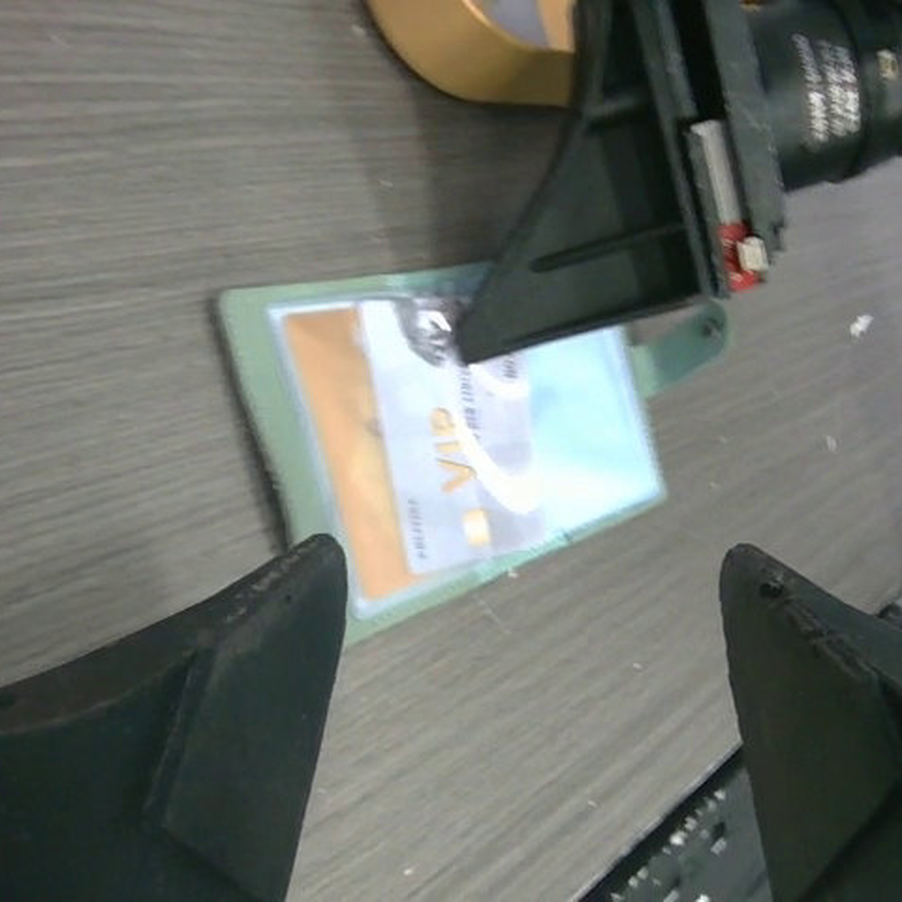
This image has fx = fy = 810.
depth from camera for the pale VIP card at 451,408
26.0 centimetres
